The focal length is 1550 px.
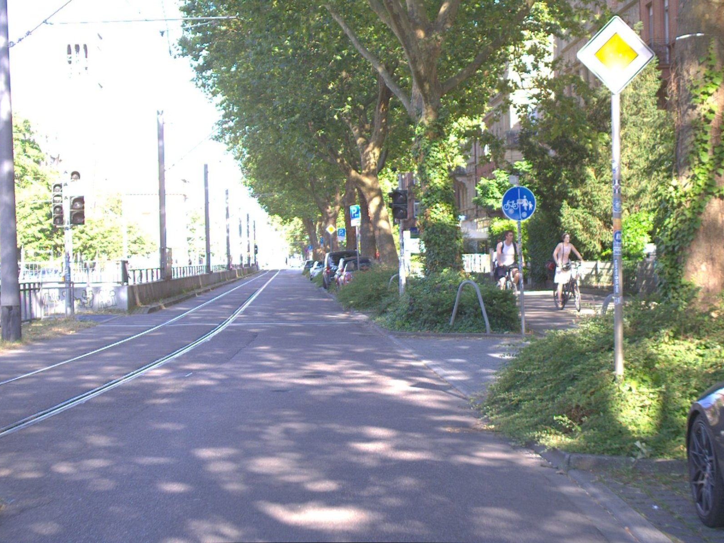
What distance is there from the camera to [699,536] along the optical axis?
864 centimetres

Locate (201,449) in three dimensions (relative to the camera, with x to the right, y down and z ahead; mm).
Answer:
(-1321, 1454, 12749)

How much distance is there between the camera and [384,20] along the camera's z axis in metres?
38.5

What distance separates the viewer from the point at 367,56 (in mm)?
44443

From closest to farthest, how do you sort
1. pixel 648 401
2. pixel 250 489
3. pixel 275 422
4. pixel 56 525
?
1. pixel 56 525
2. pixel 250 489
3. pixel 648 401
4. pixel 275 422

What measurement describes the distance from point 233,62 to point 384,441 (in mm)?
40566

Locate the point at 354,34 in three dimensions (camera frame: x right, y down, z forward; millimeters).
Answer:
(-170, -5743, 37757)

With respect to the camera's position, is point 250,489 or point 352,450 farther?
point 352,450

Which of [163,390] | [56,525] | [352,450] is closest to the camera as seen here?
[56,525]

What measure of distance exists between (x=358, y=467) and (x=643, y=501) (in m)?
2.58

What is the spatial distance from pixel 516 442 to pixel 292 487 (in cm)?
260

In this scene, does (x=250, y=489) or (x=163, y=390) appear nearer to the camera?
(x=250, y=489)

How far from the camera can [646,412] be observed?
11.1m

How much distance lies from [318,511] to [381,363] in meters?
14.2

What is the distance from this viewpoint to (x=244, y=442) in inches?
523

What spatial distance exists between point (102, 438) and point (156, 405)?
123 inches

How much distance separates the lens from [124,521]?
9.22m

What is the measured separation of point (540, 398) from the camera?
12970 millimetres

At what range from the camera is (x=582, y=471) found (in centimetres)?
1047

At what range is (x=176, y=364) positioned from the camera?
929 inches

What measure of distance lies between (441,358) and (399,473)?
514 inches

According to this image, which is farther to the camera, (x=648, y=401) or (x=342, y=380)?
(x=342, y=380)

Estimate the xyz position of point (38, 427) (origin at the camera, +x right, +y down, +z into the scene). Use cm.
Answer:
(-304, 146, 1454)
